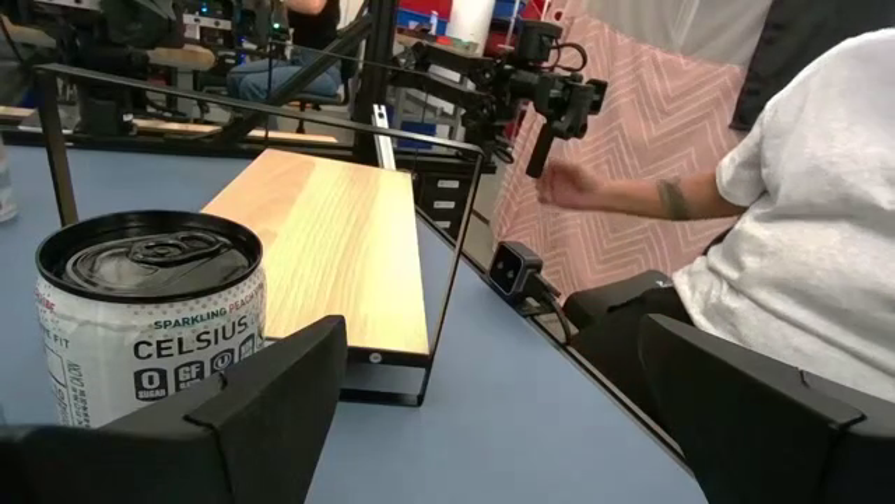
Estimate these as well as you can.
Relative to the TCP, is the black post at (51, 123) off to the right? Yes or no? No.
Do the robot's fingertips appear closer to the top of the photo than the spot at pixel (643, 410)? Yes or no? Yes.
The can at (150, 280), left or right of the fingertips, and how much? 0.100 meters to the left or so.
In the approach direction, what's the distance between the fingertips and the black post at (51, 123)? It's 0.121 meters.
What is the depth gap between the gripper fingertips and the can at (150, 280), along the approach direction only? 0.026 meters ahead.
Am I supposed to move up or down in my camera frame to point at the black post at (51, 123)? Go up.
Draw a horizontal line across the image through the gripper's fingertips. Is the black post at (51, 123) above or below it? The black post at (51, 123) appears above the gripper's fingertips in the image.
